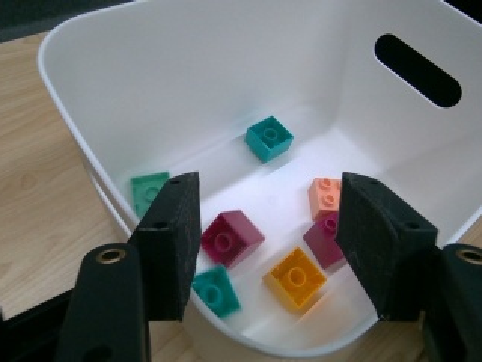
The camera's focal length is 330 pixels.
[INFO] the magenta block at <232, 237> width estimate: 1.5 inches.
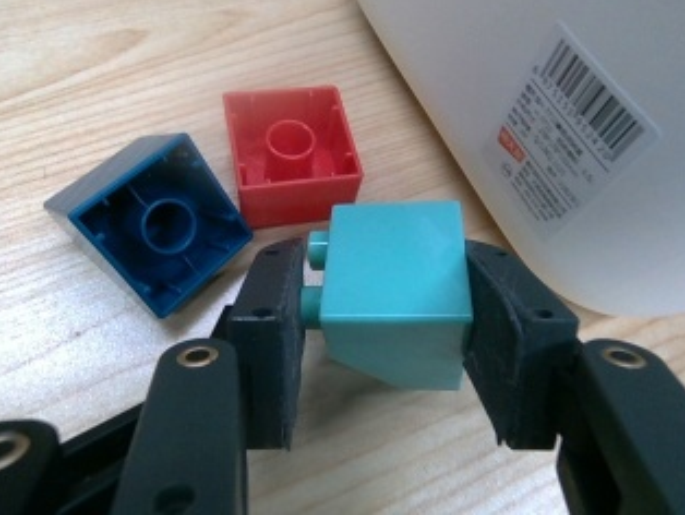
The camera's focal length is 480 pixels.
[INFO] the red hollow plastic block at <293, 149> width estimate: 1.3 inches.
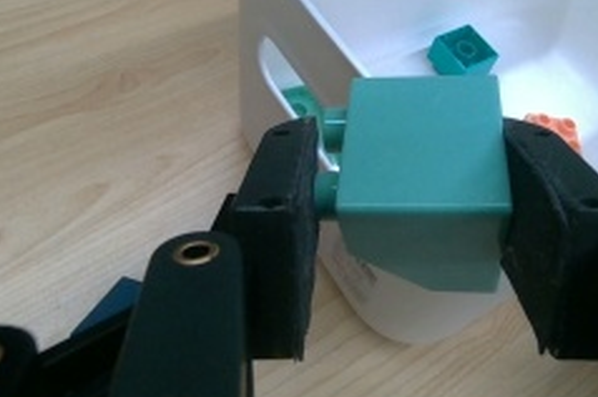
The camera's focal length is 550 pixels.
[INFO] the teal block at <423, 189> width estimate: 1.1 inches.
